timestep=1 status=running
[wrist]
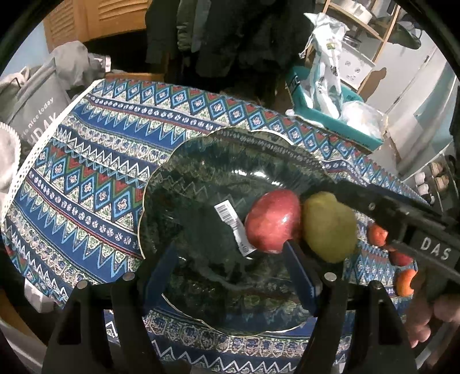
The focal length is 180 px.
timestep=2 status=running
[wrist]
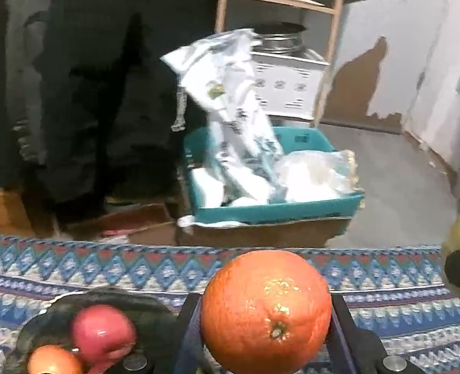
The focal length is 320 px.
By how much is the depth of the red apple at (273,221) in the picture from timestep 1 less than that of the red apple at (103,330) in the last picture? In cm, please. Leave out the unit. 13.2
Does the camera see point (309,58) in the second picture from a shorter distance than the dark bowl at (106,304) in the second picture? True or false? false
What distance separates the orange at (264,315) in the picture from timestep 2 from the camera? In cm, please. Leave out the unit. 8.7
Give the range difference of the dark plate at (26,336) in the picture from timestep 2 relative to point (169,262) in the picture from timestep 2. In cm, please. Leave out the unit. -14.3
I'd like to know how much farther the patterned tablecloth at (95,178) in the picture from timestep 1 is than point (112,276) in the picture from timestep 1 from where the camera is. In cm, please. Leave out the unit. 4.8
